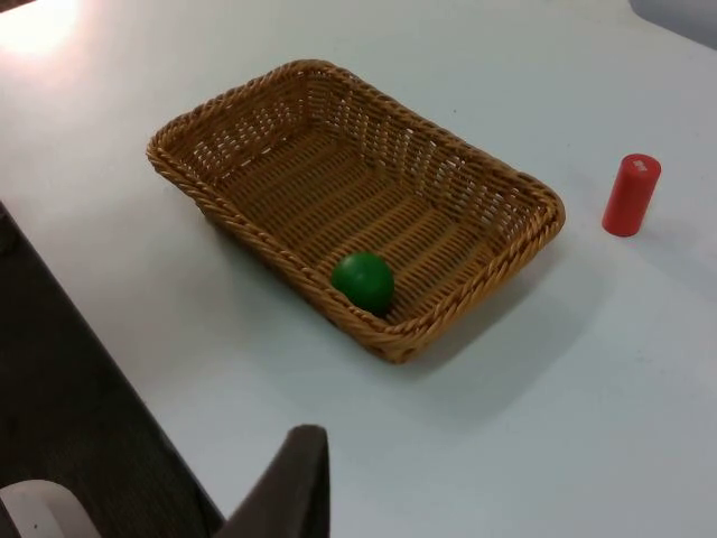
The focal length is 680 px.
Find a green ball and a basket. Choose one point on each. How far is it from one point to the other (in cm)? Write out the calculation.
Green ball: pixel (362, 275), depth ≈ 45.4 cm
Basket: pixel (305, 161), depth ≈ 60.7 cm
Gap across the image ≈ 11.5 cm
Depth gap = 60.7 - 45.4 = 15.3 cm
Total distance = √(gap across the image² + depth gap²) = √(11.5² + 15.3²) = 19.1 cm
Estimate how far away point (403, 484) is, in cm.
40.9
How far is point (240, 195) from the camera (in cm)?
57.9
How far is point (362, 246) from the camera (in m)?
0.534
